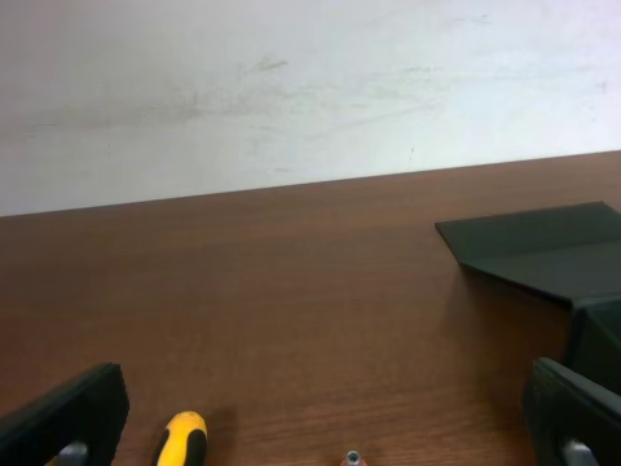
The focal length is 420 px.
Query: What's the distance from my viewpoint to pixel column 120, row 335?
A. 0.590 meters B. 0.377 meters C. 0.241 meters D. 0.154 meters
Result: B
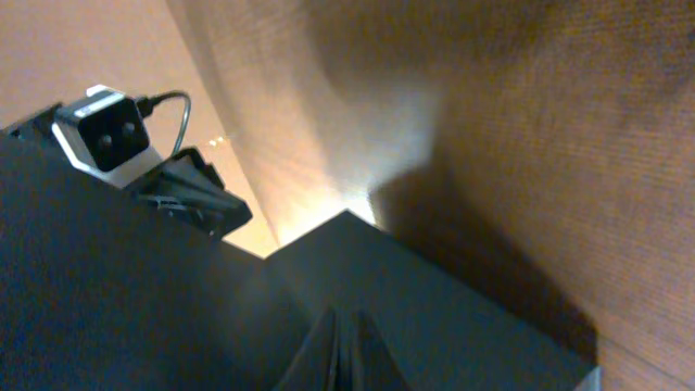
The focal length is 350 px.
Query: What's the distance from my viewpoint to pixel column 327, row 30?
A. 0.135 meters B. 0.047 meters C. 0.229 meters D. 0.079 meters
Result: C
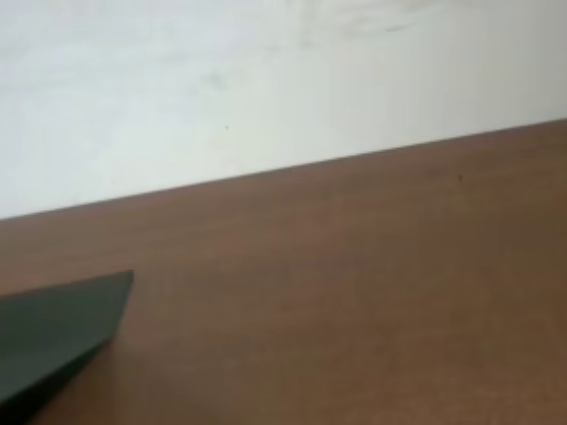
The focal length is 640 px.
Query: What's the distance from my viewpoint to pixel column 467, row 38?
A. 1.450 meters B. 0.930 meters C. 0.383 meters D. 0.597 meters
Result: D
